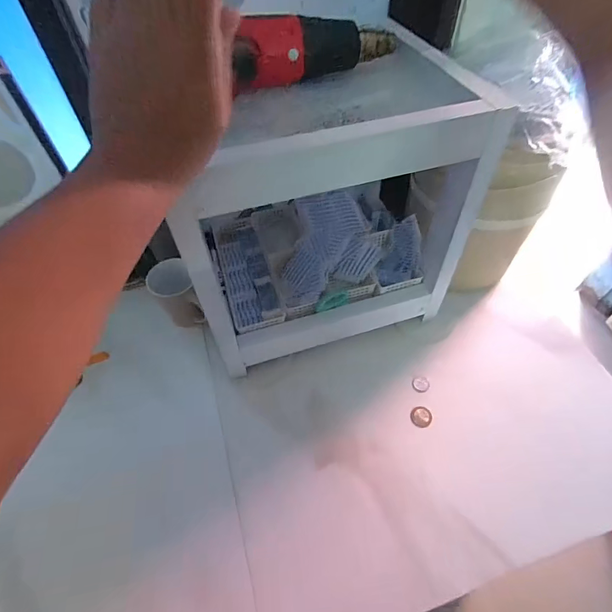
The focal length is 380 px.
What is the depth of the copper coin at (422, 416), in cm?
55.0
